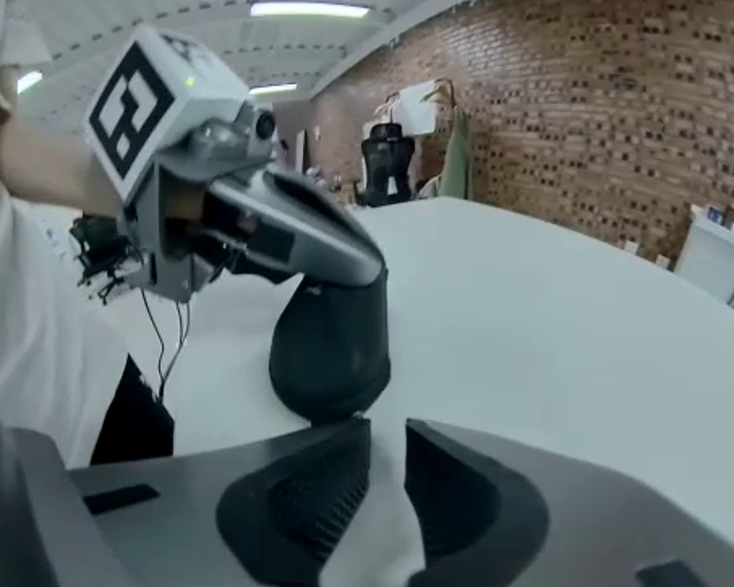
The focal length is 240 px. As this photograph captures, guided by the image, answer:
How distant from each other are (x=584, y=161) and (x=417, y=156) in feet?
6.35

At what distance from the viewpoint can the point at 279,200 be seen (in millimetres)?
124

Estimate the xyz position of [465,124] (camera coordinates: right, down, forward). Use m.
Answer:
(0.811, -1.430, 1.734)

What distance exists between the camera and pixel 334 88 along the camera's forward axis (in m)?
3.98

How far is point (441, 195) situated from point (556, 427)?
2207mm

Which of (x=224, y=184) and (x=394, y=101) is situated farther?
(x=394, y=101)

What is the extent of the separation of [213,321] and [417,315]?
21.9cm

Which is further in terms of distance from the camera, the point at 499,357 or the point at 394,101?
the point at 394,101

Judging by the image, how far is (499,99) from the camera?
1643 mm

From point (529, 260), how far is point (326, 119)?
19.373 ft

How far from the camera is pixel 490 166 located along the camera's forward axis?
6.630ft

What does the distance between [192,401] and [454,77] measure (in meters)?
3.03

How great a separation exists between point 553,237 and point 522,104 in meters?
2.07

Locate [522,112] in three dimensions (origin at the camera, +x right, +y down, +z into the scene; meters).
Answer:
(1.249, -1.496, 1.528)

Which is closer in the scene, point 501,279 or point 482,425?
point 482,425

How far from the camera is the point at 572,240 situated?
1.084 ft

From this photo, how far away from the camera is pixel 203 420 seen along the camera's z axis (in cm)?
14.6

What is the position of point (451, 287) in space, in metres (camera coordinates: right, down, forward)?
(0.093, -0.007, 0.262)

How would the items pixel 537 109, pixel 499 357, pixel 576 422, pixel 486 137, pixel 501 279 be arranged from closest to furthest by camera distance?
1. pixel 576 422
2. pixel 499 357
3. pixel 501 279
4. pixel 537 109
5. pixel 486 137

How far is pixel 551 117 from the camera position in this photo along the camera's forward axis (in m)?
1.34

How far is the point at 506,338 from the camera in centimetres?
18.5

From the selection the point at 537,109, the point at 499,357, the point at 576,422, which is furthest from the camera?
the point at 537,109

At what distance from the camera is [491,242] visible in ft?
1.16
